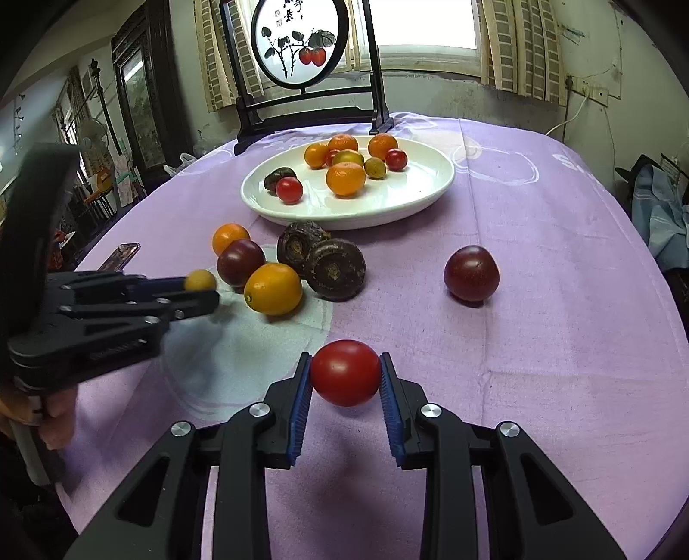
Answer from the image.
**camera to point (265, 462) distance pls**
approx. 0.062 m

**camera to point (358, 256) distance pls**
approx. 0.182 m

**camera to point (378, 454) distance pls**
approx. 0.118 m

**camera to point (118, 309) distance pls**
approx. 0.095 m

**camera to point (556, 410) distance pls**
approx. 0.108 m

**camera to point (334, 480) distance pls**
approx. 0.111 m

